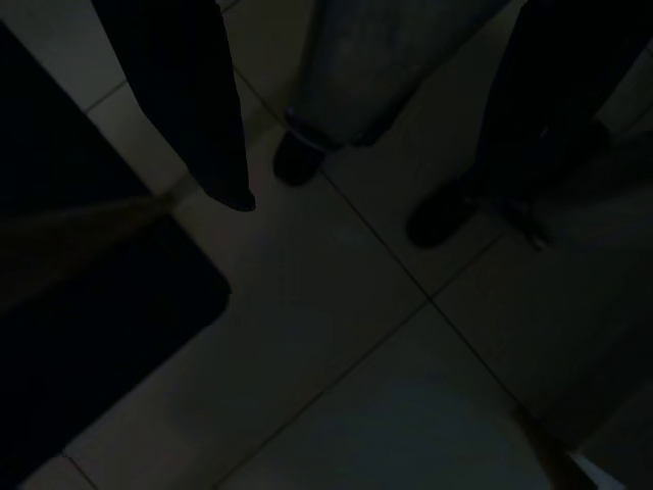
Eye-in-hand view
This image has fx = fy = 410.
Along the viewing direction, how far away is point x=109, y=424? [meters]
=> Approximately 0.604 meters.
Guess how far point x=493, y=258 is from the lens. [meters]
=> Approximately 0.630 meters.
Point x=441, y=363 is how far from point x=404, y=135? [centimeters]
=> ~36.0 centimeters
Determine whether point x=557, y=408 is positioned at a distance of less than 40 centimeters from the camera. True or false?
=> False
